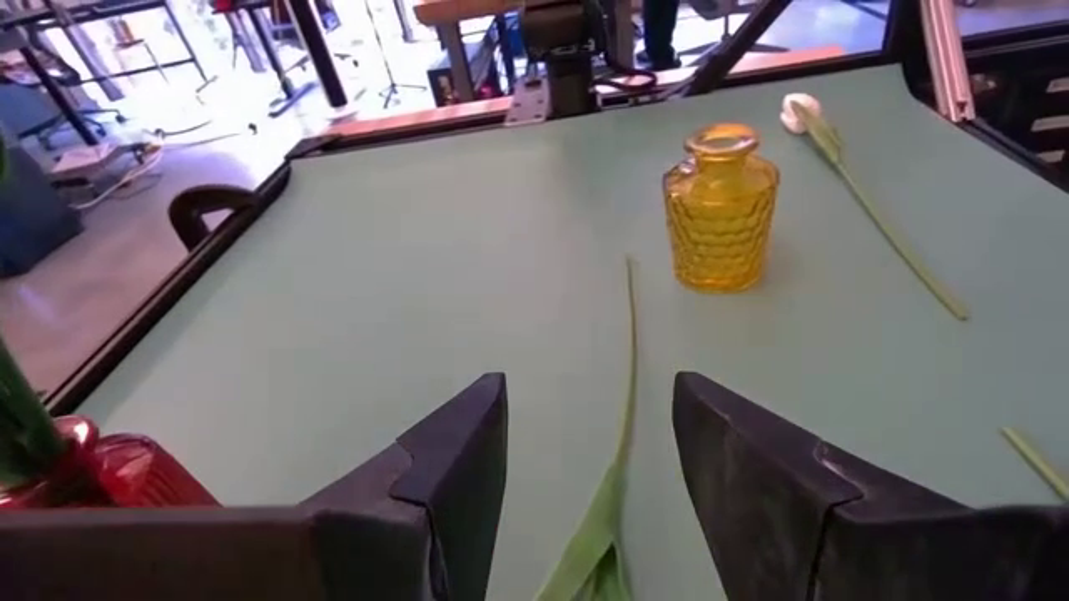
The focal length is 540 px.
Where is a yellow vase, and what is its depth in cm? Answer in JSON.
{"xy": [722, 184], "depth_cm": 33.1}
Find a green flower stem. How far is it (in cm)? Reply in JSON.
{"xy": [1026, 449], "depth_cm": 24.4}
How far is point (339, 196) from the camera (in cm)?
60.2
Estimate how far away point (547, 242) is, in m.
0.455
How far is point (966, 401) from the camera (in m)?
0.271
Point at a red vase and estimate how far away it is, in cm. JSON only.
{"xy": [117, 469], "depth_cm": 17.7}
